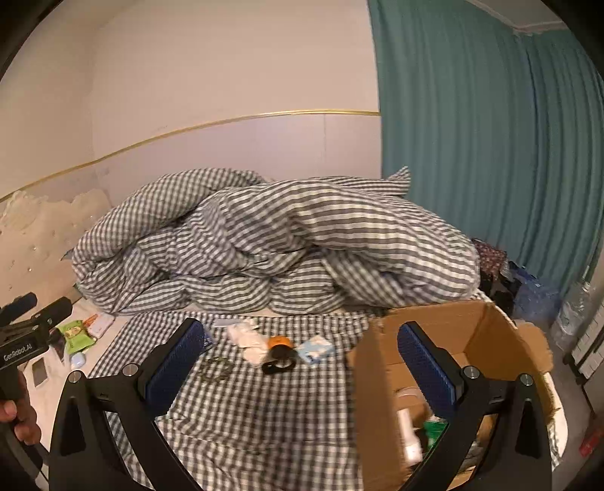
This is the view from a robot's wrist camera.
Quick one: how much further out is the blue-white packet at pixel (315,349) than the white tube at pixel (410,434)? 22.8 centimeters
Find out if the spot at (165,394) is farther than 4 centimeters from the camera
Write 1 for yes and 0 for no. 1
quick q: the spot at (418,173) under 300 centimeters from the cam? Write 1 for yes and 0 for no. 1
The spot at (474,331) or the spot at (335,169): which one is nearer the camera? the spot at (474,331)
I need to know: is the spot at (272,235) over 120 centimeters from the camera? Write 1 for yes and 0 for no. 0
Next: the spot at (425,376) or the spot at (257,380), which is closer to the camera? the spot at (425,376)
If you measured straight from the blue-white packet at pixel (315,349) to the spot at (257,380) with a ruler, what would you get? 13.9 centimeters
